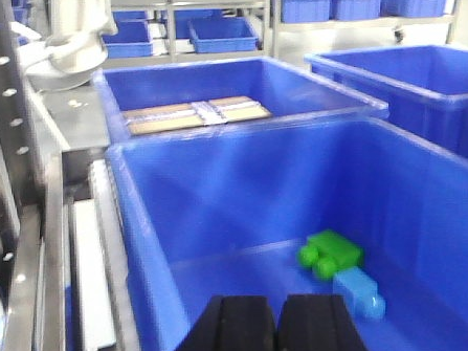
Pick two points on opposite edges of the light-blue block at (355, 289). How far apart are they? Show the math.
Actual size ~ 6.3 cm
Opposite edges: (341, 272), (380, 317)
Size in pixels = sqrt((380 - 341)**2 + (317 - 272)**2) = 60 px
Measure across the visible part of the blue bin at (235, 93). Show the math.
Actual size ~ 35.1 cm
Opposite edges: (102, 107), (334, 83)
Size in pixels = sqrt((334 - 102)**2 + (107 - 83)**2) = 233 px
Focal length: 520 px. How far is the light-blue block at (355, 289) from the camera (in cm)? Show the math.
Depth = focal length * actual size / size in pixels = 520 * 6.3 / 60 = 54.6 cm
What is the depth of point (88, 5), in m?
2.090
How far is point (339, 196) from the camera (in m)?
0.665
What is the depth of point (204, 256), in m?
0.624
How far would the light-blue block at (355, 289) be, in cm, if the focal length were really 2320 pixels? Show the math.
Depth = focal length * actual size / size in pixels = 2320 * 6.3 / 60 = 243.6 cm
